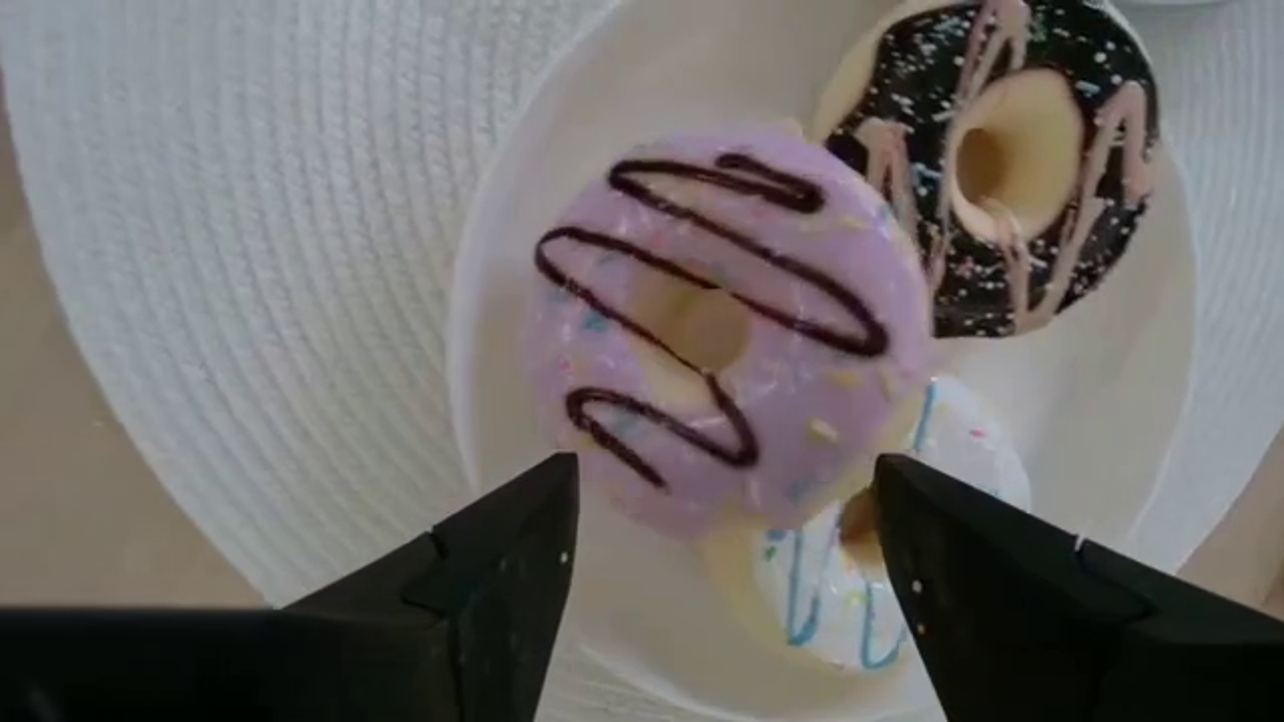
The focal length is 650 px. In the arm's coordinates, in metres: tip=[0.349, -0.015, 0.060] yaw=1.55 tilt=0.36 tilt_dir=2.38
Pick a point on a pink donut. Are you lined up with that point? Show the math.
Pink donut: pixel (725, 329)
Going straight down, the gripper lands at: (693, 470)
Offset right in the picture ≈ 0.006 m
Offset up in the picture ≈ 0.025 m
Picture right, in the arm's axes = (cos(yaw), sin(yaw)) = (cos(1.55), sin(1.55)) = (0.021, 1.000)
Picture up, in the arm's axes = (-sin(yaw), cos(yaw)) = (-1.000, 0.021)
Move = offset right × picture right + offset up × picture up = 0.006 × (0.021, 1.000) + 0.025 × (-1.000, 0.021) = (-0.025, 0.007) m
New position = tip + move = (0.349, -0.015) + (-0.025, 0.007) = (0.324, -0.008) m
Distance to move = √((-0.025)² + 0.007²) = 0.026 m
Lined up (within 0.02 m)? 0.026 ≥ 0.02, so no
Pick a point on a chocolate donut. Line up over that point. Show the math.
Chocolate donut: pixel (1014, 149)
Going straight down, the gripper lands at: (693, 470)
Offset right in the picture ≈ 0.083 m
Offset up in the picture ≈ 0.066 m
Picture right, in the arm's axes = (cos(yaw), sin(yaw)) = (cos(1.55), sin(1.55)) = (0.021, 1.000)
Picture up, in the arm's axes = (-sin(yaw), cos(yaw)) = (-1.000, 0.021)
Move = offset right × picture right + offset up × picture up = 0.083 × (0.021, 1.000) + 0.066 × (-1.000, 0.021) = (-0.064, 0.084) m
New position = tip + move = (0.349, -0.015) + (-0.064, 0.084) = (0.285, 0.069) m
Distance to move = √((-0.064)² + 0.084²) = 0.106 m
Lined up before moving (within 0.02 m)? 0.106 ≥ 0.02, so no
